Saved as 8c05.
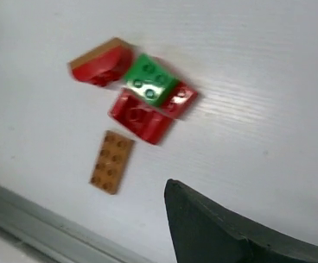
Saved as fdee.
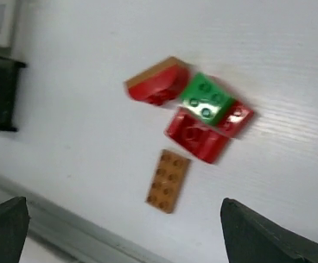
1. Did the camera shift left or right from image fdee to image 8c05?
right
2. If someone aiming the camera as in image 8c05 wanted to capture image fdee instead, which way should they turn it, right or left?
left
